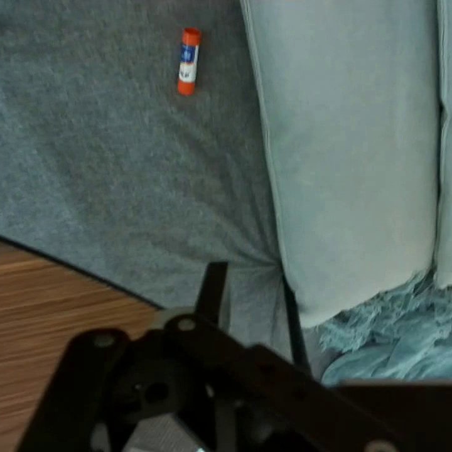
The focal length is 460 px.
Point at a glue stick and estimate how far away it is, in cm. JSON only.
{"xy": [188, 61], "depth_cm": 73.3}
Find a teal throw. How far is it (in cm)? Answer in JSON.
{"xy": [409, 339], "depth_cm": 115.4}
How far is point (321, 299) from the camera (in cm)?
89.8
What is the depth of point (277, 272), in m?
1.02
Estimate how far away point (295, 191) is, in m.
0.78
